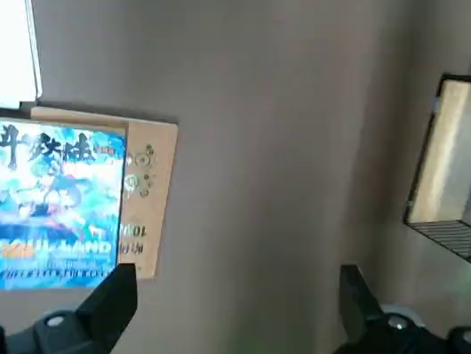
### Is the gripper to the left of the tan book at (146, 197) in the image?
nope

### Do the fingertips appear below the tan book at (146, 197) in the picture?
yep

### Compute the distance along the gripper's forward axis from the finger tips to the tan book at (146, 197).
12.4 in

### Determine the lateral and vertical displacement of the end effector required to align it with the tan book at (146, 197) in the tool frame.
6.0 in to the left, then 1.8 in down

